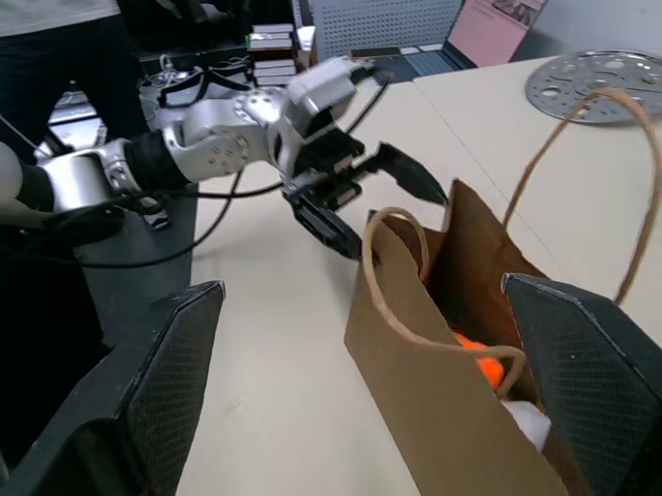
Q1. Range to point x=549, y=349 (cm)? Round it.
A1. 8 cm.

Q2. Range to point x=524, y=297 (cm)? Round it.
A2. 10 cm.

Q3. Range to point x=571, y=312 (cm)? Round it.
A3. 8 cm.

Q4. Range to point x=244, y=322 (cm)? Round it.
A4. 40 cm.

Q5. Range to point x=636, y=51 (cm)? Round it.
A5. 64 cm.

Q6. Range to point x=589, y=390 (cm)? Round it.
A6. 7 cm.

